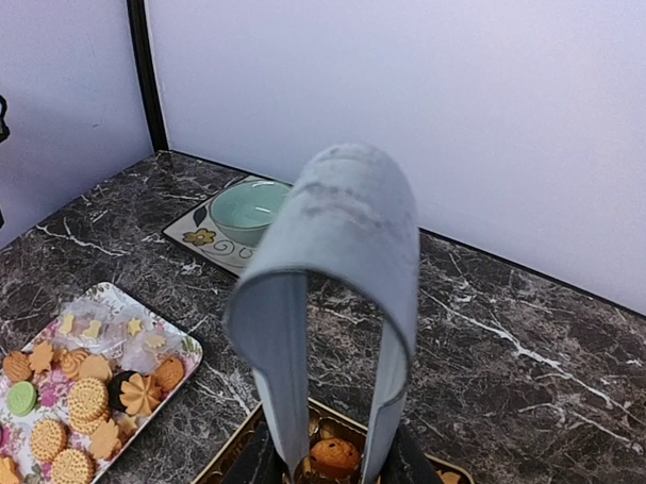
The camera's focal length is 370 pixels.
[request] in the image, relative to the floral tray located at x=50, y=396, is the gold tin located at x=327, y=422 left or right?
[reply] right
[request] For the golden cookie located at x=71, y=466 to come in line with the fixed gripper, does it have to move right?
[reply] Yes
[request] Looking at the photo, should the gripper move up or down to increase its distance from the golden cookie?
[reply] up
